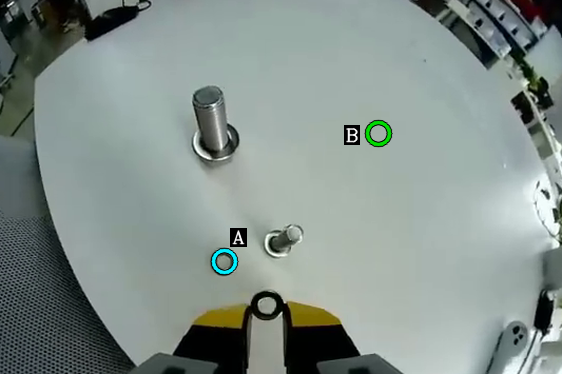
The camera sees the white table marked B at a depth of 20.3 cm.
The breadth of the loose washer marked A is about 2.0 cm.
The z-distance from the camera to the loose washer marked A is 16.2 cm.
